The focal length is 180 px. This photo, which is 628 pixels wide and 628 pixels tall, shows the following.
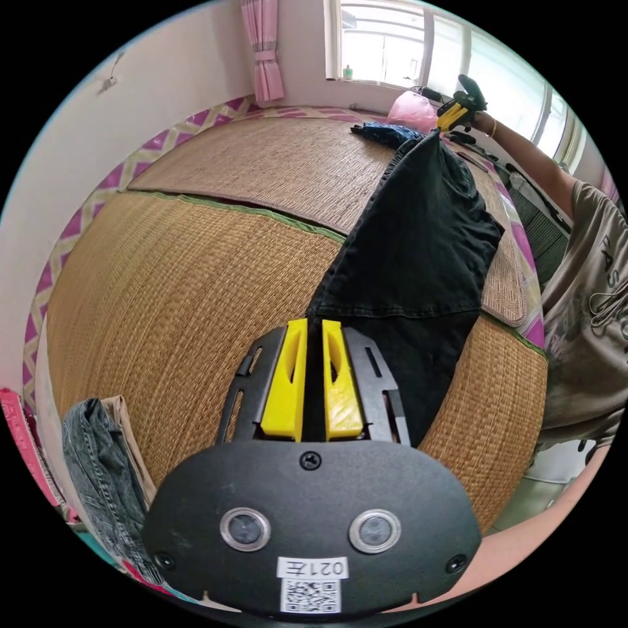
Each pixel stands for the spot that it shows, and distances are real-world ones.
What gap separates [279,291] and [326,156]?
63.7 cm

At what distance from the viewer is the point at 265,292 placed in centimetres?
31.7

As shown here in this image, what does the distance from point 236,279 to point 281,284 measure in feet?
0.312

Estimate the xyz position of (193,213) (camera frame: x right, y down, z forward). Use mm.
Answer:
(-382, -328, 433)

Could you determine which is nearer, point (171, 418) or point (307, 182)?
point (171, 418)

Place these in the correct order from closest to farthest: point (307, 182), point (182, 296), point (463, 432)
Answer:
point (463, 432), point (182, 296), point (307, 182)

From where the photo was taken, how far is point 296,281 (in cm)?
32.3

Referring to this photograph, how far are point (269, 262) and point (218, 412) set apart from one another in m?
0.286

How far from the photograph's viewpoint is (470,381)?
25.4 cm

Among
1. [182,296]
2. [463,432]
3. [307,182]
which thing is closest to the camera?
[463,432]

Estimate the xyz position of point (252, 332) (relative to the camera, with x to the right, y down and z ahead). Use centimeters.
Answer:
(-10.7, 2.1, 29.1)

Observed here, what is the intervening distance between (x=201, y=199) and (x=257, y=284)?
0.467 metres

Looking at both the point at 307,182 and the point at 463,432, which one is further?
the point at 307,182

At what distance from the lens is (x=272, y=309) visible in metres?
0.305

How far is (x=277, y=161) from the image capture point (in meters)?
0.543

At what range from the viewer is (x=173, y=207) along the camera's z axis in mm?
463

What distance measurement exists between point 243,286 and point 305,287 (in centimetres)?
12.0

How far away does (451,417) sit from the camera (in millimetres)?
234

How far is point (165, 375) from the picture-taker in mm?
271

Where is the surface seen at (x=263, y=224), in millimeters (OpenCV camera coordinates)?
(-125, -222, 385)

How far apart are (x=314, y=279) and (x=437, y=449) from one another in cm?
36.6

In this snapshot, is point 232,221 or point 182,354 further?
point 232,221

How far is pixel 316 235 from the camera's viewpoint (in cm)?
36.6
